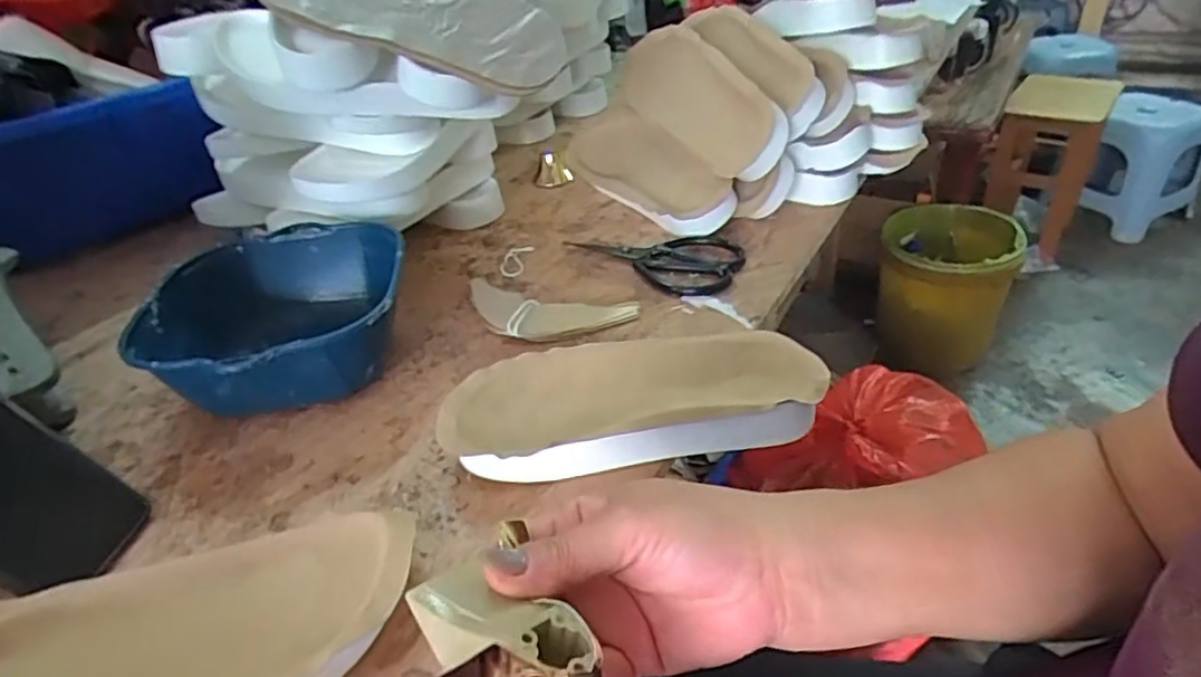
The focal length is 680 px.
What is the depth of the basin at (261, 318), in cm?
52.7
